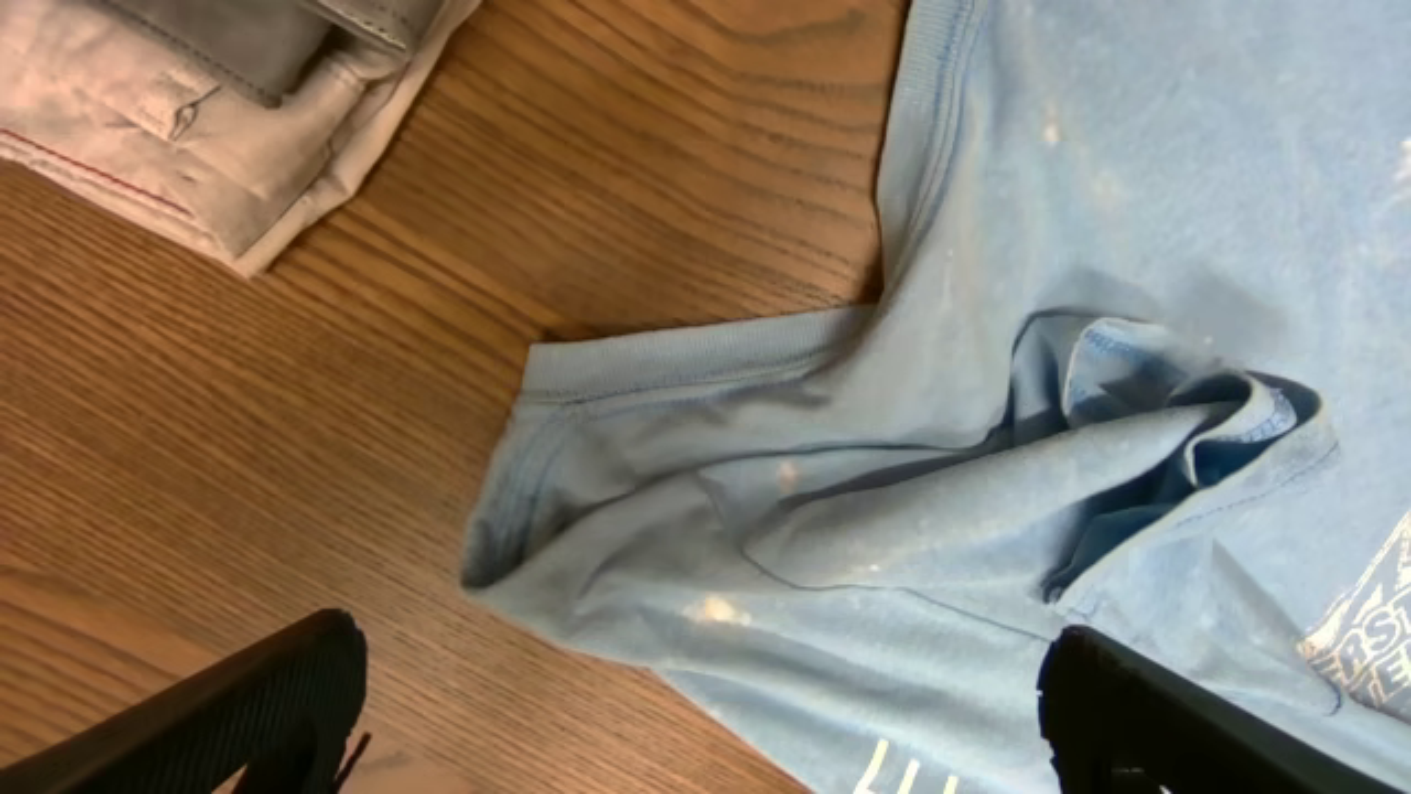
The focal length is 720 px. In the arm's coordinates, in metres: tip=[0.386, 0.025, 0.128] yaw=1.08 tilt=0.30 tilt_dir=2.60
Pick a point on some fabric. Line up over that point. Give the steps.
Fabric: pixel (816, 506)
Going straight down, the gripper lands at: (697, 442)
Gap right in the image ≈ 0.038 m
Gap up in the image ≈ -0.020 m
Image right, in the arm's axes = (cos(yaw), sin(yaw)) = (cos(1.08), sin(1.08)) = (0.471, 0.882)
Image up, in the arm's axes = (-sin(yaw), cos(yaw)) = (-0.882, 0.471)
Move = gap right × image right + gap up × image up = 0.038 × (0.471, 0.882) + (-0.020) × (-0.882, 0.471) = (0.036, 0.024) m
Target = tip + move = (0.386, 0.025) + (0.036, 0.024) = (0.422, 0.049) m
Distance to move = √(0.036² + 0.024²) = 0.043 m
Lined up to begin with (within 0.02 m)? 0.043 ≥ 0.02, so no
